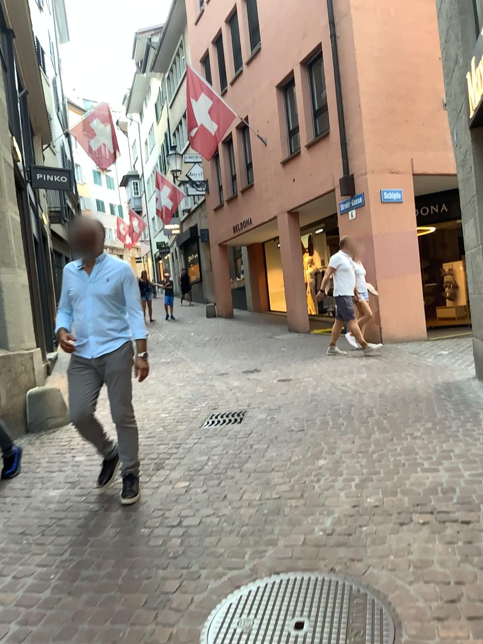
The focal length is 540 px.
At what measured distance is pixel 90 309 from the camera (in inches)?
134

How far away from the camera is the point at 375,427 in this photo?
414cm

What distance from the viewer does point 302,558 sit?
2.42 m

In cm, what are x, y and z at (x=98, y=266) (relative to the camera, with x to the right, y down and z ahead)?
(-92, -31, 348)

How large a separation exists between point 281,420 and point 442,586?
2.62 m

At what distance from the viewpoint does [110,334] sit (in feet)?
11.2

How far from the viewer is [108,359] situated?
11.2ft

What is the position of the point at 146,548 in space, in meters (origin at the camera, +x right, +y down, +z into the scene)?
(-0.48, 1.17, 2.70)

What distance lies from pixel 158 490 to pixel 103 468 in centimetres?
48

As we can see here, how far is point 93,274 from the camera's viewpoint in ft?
11.4

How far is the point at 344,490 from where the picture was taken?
10.1 ft

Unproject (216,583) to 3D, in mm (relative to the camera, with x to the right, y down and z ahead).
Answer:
(-103, 1155, 2305)

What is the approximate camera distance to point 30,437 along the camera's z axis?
187 inches

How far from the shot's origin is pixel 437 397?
4801 mm

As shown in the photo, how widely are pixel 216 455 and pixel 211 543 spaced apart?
1.29 m

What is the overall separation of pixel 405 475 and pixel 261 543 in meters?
1.04

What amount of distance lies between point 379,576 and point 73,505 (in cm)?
196

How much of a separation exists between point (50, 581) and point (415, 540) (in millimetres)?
1697
